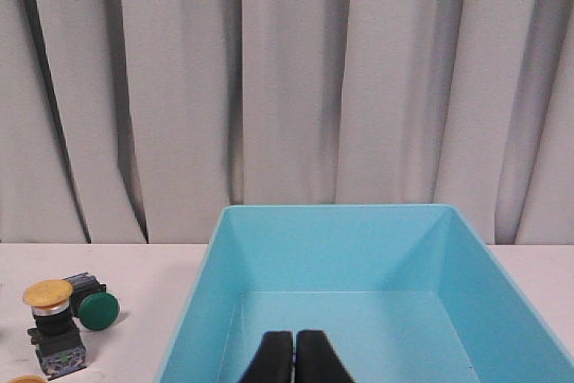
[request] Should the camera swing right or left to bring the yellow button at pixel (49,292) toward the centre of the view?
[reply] left
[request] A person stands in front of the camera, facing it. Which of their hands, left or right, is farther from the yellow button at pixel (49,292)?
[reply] left
